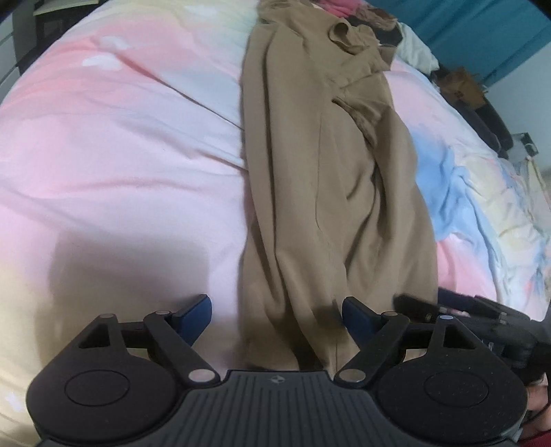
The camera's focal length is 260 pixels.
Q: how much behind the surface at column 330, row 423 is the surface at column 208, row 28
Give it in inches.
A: 8
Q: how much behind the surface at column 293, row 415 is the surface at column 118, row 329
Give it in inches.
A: 1
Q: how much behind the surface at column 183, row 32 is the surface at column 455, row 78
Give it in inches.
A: 39
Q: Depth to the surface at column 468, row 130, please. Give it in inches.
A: 21
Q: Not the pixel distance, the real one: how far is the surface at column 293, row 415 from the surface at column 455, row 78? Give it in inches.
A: 82
